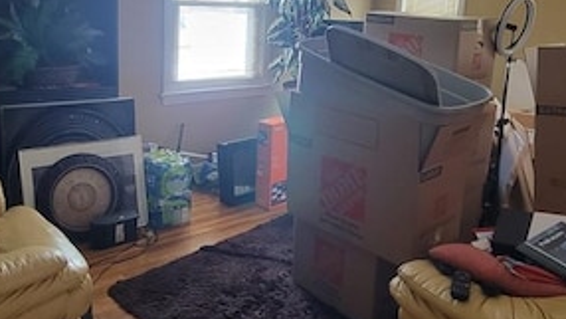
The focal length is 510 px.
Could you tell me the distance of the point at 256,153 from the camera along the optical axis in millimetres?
3781

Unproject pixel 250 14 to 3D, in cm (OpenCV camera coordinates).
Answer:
(-28, -124, 416)

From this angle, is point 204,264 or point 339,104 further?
point 204,264

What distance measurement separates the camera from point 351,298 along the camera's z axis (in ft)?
7.75

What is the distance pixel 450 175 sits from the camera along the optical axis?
2.12 meters

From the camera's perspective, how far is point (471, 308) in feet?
4.80

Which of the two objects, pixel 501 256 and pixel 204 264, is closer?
pixel 501 256

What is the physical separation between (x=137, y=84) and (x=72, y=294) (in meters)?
2.20

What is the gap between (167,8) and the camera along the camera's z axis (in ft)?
11.9

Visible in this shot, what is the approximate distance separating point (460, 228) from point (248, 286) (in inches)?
41.2

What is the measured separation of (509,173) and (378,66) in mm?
980

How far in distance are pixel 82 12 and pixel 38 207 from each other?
1250 mm

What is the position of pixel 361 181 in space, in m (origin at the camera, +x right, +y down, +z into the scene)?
(0.32, 0.08, 2.16)

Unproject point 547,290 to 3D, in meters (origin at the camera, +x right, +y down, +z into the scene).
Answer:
(0.71, 0.34, 1.47)

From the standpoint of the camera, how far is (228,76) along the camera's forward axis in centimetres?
419

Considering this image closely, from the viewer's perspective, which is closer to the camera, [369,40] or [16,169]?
[369,40]

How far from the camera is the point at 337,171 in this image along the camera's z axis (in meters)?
2.25

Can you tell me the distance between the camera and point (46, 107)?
2.92m

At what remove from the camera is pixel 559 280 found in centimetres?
155

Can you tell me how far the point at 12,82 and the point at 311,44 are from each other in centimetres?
181

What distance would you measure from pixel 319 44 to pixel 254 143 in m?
1.23

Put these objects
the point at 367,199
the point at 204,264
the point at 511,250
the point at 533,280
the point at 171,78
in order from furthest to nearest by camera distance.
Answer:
the point at 171,78, the point at 204,264, the point at 367,199, the point at 511,250, the point at 533,280

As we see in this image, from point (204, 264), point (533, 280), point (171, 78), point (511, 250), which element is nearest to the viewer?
point (533, 280)
